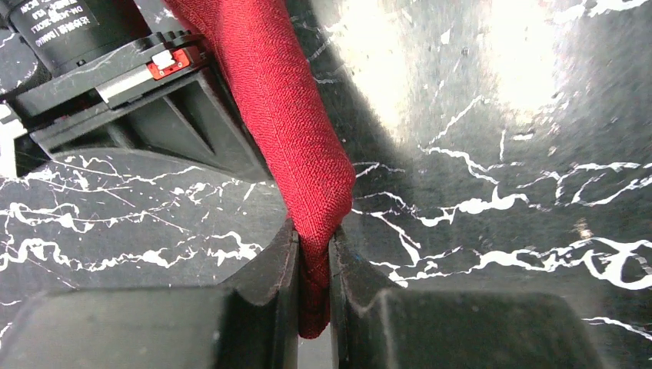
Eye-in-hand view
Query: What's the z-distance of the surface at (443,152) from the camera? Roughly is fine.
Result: ~20 cm
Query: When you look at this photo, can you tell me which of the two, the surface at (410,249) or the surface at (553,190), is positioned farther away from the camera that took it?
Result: the surface at (410,249)
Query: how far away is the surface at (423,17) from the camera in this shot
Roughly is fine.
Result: ~19 cm
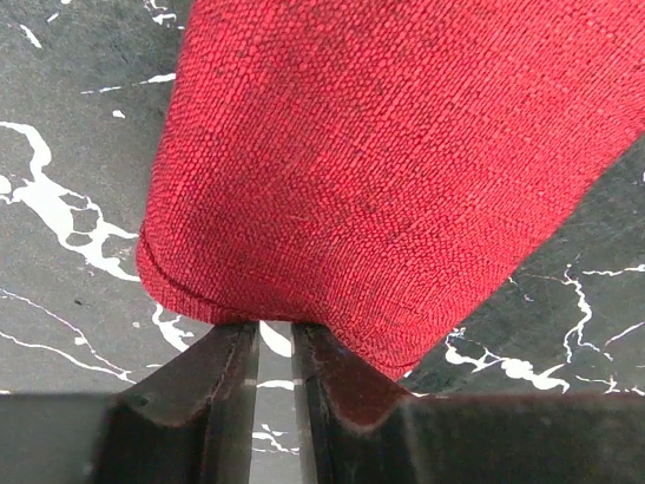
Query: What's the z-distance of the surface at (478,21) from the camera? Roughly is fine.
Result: ~8 cm
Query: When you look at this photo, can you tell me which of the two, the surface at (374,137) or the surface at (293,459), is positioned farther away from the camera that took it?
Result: the surface at (293,459)
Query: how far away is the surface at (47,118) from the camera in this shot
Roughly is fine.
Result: ~11 cm
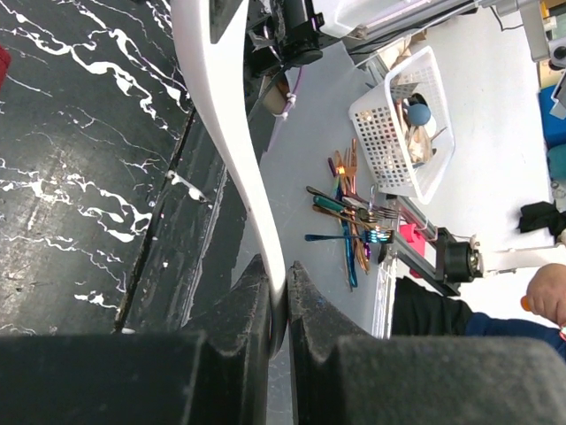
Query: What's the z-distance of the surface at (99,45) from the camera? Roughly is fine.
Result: ~38 cm
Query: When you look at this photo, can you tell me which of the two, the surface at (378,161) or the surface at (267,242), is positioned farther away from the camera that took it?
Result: the surface at (378,161)
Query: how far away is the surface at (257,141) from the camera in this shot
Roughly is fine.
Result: ~55 cm
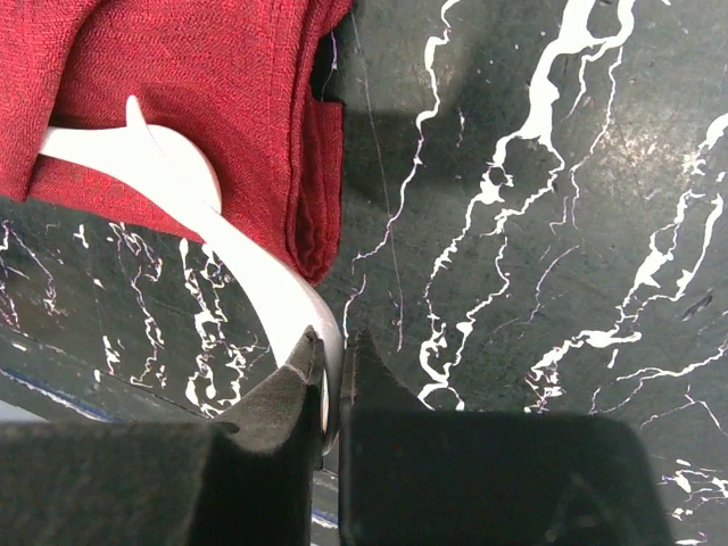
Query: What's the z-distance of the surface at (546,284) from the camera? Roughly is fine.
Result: ~20 cm
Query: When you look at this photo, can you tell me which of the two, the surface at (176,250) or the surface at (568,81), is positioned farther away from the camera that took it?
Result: the surface at (176,250)
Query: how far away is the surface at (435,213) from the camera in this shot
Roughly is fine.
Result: ~19 cm
